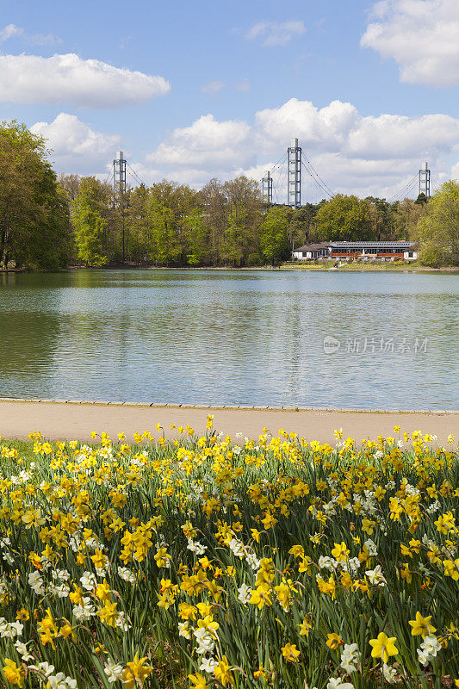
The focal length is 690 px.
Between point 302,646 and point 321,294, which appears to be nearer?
point 302,646

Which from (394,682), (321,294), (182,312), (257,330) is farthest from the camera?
(321,294)

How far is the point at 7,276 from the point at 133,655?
72705 mm

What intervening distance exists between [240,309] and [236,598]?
34.4 meters

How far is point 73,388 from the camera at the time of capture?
47.6 ft

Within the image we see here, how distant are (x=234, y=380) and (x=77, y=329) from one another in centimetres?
1260

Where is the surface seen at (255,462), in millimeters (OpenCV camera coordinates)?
(226, 1036, 6066)

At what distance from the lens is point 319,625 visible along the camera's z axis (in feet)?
9.83

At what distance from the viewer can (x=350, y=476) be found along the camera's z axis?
5000 mm

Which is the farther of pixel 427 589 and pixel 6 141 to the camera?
pixel 6 141

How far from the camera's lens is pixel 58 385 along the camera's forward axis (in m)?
14.9

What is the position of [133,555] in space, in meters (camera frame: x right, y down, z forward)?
(-0.48, 1.05, 3.47)

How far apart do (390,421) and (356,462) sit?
9.93ft

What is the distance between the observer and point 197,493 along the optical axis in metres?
5.00

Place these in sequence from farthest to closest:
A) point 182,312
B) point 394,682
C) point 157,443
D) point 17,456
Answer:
point 182,312 → point 157,443 → point 17,456 → point 394,682

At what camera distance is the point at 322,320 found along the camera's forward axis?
31.2 meters

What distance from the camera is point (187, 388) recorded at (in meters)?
14.6

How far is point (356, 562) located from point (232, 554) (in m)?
0.75

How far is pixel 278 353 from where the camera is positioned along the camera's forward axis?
2034 centimetres

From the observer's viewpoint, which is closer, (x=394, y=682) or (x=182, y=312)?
(x=394, y=682)

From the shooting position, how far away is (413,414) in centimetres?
1012

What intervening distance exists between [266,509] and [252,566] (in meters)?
1.14

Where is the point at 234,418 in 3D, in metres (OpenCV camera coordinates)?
(0.07, 1.05, 9.80)
